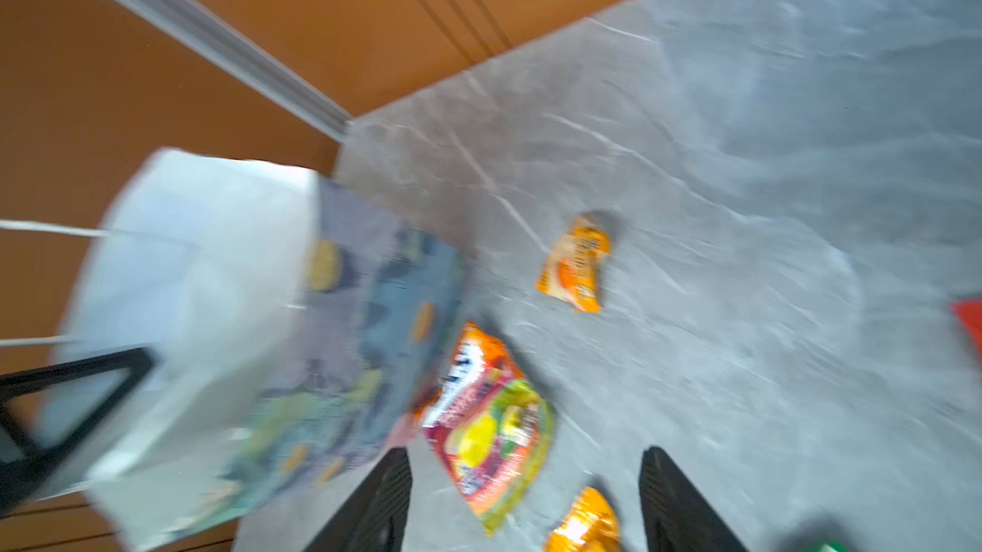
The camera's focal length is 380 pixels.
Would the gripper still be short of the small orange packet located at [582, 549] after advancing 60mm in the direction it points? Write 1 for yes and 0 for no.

1

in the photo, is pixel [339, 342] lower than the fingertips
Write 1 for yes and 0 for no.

0

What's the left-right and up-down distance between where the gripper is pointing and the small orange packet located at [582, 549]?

right 45mm, then down 238mm

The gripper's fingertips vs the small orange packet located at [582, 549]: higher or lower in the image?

higher

